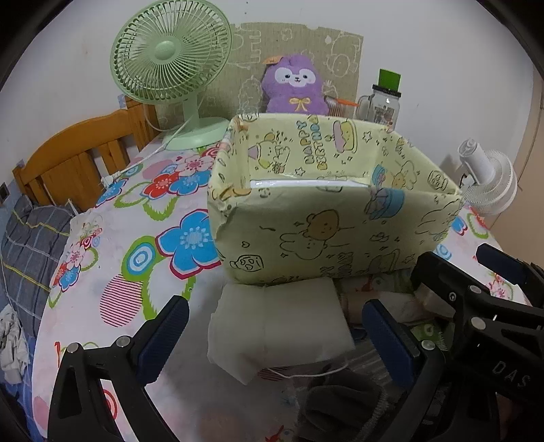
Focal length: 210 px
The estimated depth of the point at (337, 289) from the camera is 17.5cm.
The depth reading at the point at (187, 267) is 18.8cm.
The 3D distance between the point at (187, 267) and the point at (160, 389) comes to 11.7cm.
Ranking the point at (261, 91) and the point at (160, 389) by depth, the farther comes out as the point at (261, 91).
